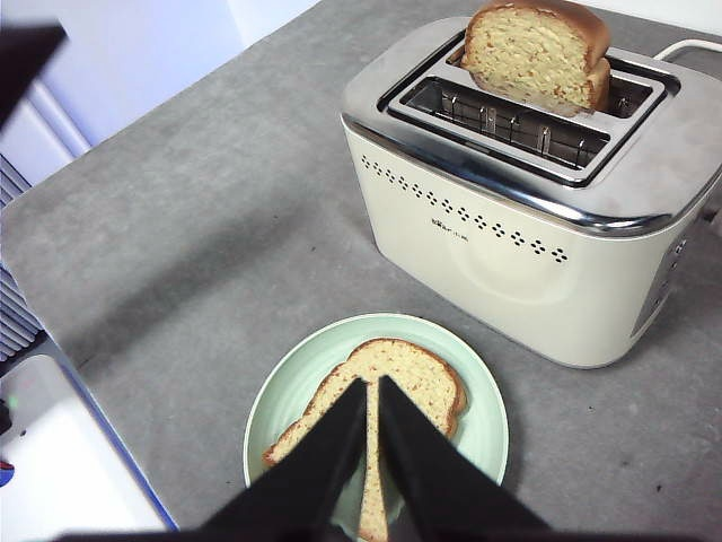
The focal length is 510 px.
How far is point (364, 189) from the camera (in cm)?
42.0
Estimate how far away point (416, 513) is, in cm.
7.3
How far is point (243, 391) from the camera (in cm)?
45.6
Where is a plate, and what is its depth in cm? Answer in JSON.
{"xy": [486, 425], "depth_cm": 39.0}
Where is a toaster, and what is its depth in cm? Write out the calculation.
Pixel: (508, 243)
Endpoints: (356, 174), (699, 211)
Apparent span = √((699 - 356)² + (211 - 174)²) = 345 px
True span ≈ 23.4 cm
Depth = focal length · true span / apparent span = 510 · 23.4 / 345 = 34.6 cm
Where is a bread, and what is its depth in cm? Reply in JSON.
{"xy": [419, 378], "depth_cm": 40.8}
